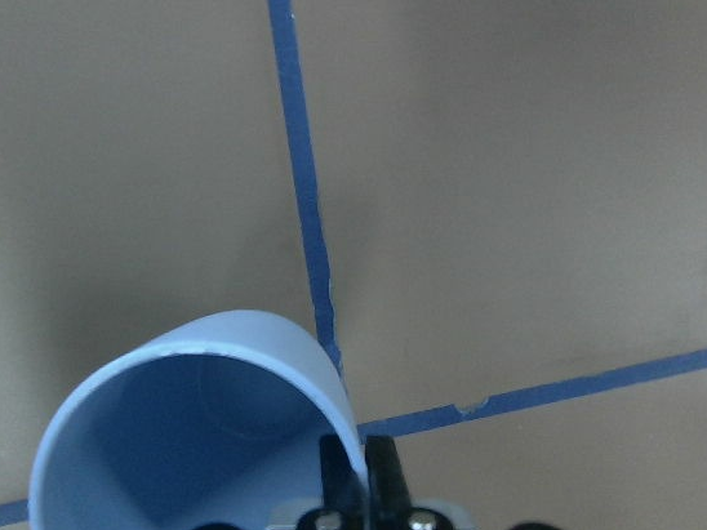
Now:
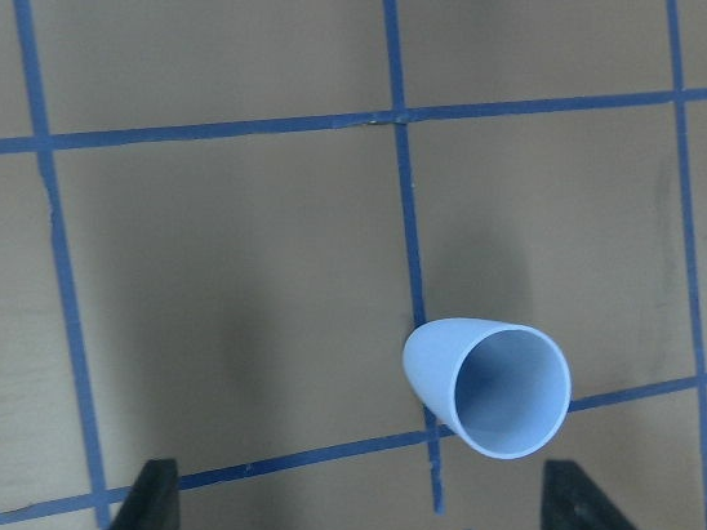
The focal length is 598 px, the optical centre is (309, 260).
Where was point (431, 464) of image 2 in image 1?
hidden
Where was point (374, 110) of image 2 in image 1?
out of view
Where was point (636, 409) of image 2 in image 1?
[700, 384]
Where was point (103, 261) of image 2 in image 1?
out of view
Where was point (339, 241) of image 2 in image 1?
[165, 122]
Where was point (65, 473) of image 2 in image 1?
out of view
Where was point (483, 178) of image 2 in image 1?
[419, 0]
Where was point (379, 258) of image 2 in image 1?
[240, 149]
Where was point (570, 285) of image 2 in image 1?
[584, 183]
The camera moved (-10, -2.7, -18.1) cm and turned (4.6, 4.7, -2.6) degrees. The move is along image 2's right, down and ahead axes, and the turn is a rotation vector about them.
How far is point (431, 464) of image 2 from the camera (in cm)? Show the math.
In image 1: hidden, so can't triangulate
Estimated depth ≈ 45.2 cm
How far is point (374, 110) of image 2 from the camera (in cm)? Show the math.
In image 1: out of view, so can't triangulate
Estimated depth ≈ 43.0 cm
